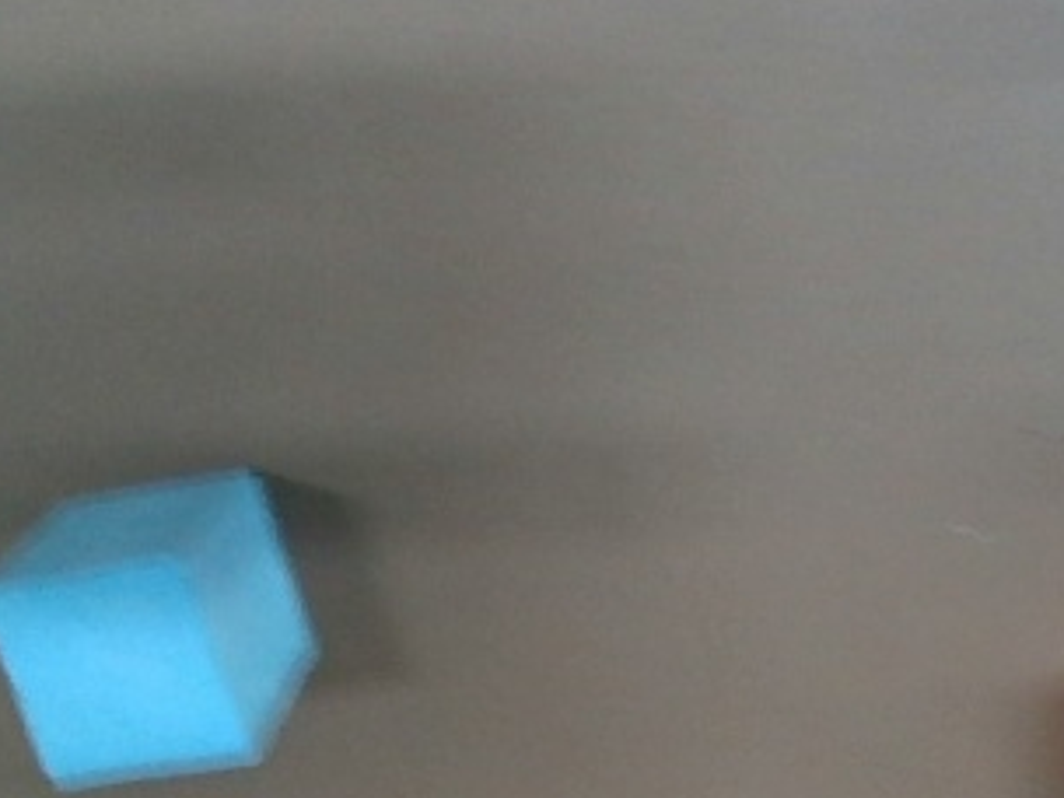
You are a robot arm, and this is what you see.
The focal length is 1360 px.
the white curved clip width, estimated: Not in the image
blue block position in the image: (148, 628)
